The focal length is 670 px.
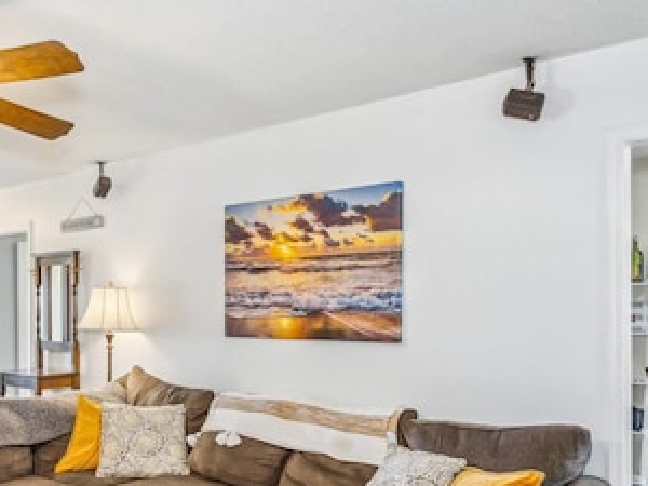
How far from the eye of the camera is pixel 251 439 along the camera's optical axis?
3.36 meters

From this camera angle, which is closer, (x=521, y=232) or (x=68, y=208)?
(x=521, y=232)

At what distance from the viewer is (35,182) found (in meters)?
5.51

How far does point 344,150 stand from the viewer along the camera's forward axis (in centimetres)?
373

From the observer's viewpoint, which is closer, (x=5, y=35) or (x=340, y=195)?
(x=5, y=35)

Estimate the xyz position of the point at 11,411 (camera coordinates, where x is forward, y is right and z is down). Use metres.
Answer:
(3.45, -1.71, 0.92)

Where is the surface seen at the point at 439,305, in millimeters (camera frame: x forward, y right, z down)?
(3335, 554, 316)

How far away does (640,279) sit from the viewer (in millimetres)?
5028

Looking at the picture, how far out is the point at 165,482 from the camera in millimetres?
3248

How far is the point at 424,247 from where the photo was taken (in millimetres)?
3408

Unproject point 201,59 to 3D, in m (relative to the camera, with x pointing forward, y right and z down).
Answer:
(2.96, -0.54, -0.79)

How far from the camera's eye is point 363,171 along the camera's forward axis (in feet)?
12.0

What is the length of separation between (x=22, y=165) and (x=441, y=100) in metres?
3.16

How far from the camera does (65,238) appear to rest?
5184 mm

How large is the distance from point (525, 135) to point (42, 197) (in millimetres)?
3956

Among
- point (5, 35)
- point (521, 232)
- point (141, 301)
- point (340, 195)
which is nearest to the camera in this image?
point (5, 35)

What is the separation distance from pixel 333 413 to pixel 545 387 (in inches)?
38.1

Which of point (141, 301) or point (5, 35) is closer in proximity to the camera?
point (5, 35)

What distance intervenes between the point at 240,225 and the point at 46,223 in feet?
7.15

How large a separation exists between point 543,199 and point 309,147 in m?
1.34

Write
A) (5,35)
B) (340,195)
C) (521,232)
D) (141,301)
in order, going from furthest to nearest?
(141,301), (340,195), (521,232), (5,35)

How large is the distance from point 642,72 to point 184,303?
2.85m

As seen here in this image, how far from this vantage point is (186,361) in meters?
4.34
